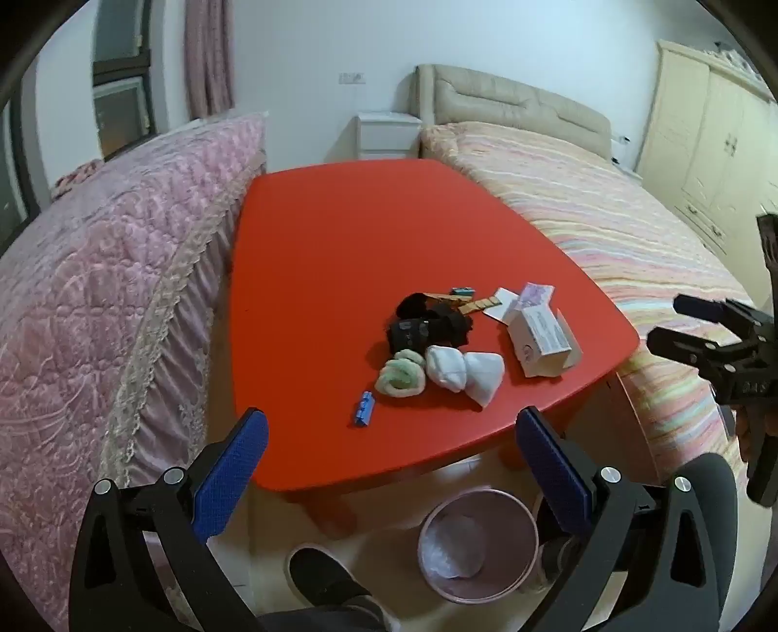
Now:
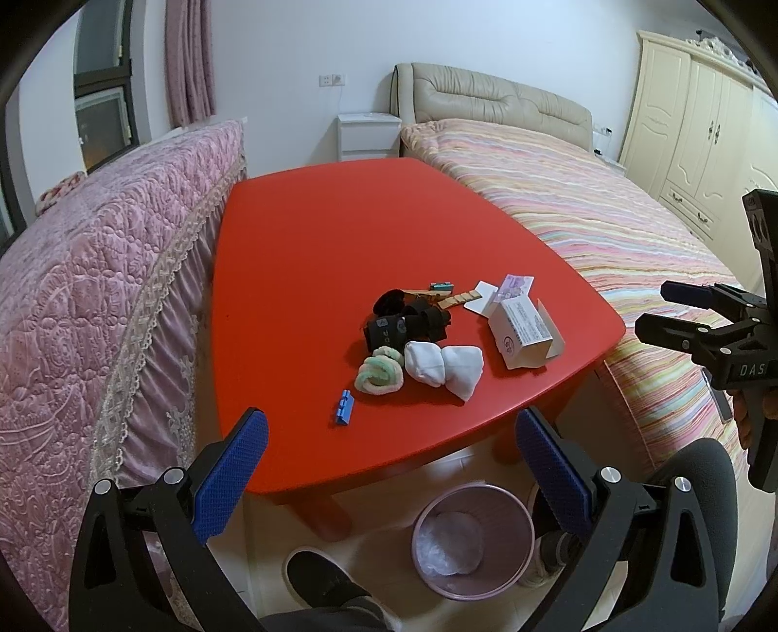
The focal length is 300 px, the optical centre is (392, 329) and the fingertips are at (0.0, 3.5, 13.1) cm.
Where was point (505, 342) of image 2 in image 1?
[525, 350]
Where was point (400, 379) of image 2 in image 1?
[422, 383]
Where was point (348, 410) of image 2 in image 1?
[368, 411]
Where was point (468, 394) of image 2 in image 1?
[487, 400]
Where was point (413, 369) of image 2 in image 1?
[435, 373]
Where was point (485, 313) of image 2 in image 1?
[504, 320]
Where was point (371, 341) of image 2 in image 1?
[394, 343]
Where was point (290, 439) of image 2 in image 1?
[308, 438]
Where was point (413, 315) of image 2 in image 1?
[435, 319]
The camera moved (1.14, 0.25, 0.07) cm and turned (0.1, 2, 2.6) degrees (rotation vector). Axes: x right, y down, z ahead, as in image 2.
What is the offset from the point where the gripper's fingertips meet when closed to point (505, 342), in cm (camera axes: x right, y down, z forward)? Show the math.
In image 1: (525, 350)
Lens distortion: small
With the camera's turn undone = (525, 350) rotated by (-0.1, -2, -2.6) degrees = (513, 344)
Parallax in x = 513 - 505 = 8 px, too small to triangulate
Depth ≈ 28.5 cm
Right of the camera ≈ 11.4 cm
Down from the camera ≈ 1.3 cm
Offset = (right, down, depth) - fingertips = (11.4, 1.3, 28.5) - (0.0, 3.5, 13.1) = (11.4, -2.2, 15.4) cm
Between the fingers? no
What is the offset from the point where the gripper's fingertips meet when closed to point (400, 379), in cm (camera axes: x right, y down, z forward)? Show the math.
In image 1: (422, 383)
Lens distortion: small
With the camera's turn undone = (422, 383) rotated by (-0.1, -2, -2.6) degrees = (414, 382)
Parallax in x = 414 - 400 = 14 px
Pixels from centre = 414 - 392 = 22 px
Depth = (focal length * move right - pixels from centre * move ahead) / parallax = (300 * 1.14 - 22 * 0.07) / 14 = (342 - 1.54) / 14 = 340.46 / 14 = 24.3 cm
Right of the camera = (x - centre x) * depth / focal length = (400 - 392) * 24.3 / 300 = 0.6 cm
Down from the camera = (y - centre y) * depth / focal length = (379 - 329) * 24.3 / 300 = 4.0 cm
Offset = (right, down, depth) - fingertips = (0.6, 4.0, 24.3) - (0.0, 3.5, 13.1) = (0.6, 0.5, 11.2) cm
Between the fingers? no
